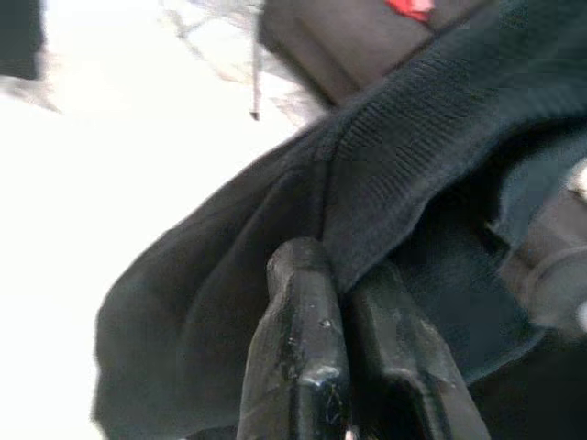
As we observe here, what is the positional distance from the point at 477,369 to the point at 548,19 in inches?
3.21

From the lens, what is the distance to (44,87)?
866mm

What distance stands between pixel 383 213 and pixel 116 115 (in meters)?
1.02

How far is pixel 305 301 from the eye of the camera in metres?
0.06

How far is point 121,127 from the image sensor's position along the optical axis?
0.93 metres

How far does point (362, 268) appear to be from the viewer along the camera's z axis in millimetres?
72

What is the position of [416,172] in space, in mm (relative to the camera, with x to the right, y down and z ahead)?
(23, -9, 71)

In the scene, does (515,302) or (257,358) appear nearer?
(257,358)

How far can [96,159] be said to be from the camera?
2.770ft

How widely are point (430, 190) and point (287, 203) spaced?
0.150 ft

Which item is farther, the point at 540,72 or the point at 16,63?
the point at 16,63

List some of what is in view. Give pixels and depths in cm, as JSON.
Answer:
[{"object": "knit fabric", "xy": [413, 156], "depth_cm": 7.3}]

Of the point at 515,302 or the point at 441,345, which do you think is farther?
the point at 515,302

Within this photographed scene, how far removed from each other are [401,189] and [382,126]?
0.056ft

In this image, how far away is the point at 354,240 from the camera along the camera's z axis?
7.5 cm

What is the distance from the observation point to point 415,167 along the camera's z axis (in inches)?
2.82

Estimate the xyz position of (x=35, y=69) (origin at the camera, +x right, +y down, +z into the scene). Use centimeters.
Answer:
(-54.9, -31.8, 78.1)

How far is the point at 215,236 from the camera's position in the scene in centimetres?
12.9
